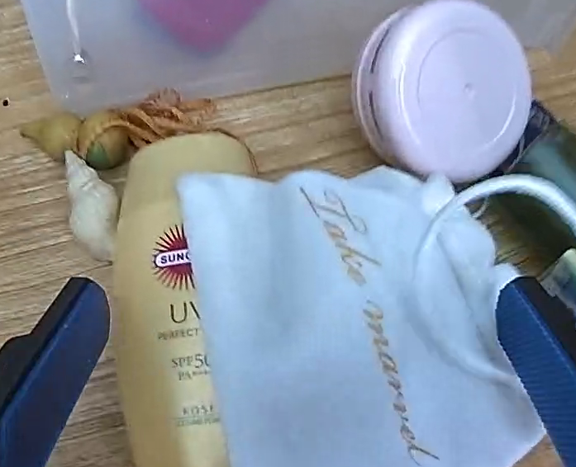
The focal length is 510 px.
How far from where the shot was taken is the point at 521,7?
0.200m

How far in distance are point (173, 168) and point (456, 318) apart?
0.288 feet

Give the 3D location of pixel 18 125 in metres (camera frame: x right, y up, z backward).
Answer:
(-0.106, 0.039, -0.176)

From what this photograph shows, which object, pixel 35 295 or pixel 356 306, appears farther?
pixel 35 295

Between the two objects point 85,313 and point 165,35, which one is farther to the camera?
point 165,35

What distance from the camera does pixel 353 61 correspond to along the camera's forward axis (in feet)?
0.653

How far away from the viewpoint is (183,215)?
13.1cm

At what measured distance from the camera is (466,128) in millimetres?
152

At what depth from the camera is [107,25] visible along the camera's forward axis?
141 mm

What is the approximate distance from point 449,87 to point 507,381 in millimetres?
90

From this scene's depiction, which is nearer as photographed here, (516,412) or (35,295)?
(516,412)

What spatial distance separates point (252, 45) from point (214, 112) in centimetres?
3.1

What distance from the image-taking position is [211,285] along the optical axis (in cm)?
11.6

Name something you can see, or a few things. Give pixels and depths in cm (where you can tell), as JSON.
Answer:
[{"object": "pink round case", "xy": [441, 89], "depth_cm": 14.7}, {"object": "yellow sunscreen bottle", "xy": [164, 320], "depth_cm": 12.1}, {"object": "white drawstring pouch", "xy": [354, 353], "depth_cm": 10.8}, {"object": "clear plastic bin", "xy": [553, 7]}]

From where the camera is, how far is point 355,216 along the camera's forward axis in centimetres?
12.3

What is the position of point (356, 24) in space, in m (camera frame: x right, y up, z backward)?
(0.026, 0.078, -0.179)

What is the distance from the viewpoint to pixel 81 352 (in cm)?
9.8
